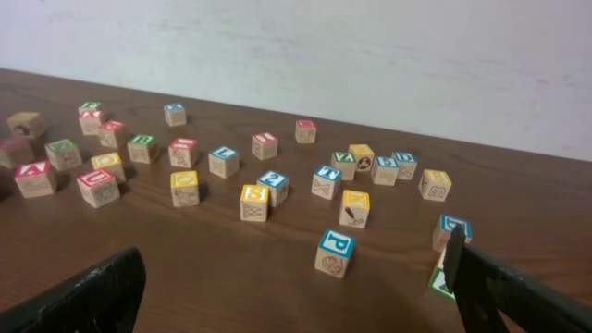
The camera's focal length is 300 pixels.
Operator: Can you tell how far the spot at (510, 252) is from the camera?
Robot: 34.4cm
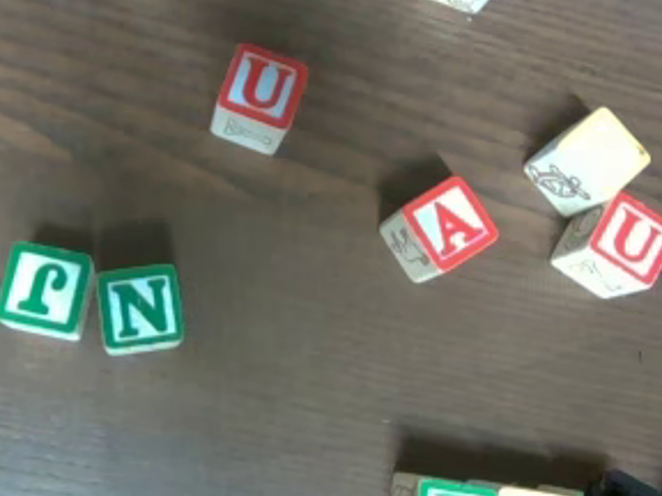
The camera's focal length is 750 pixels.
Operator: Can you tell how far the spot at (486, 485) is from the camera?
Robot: 28.9cm
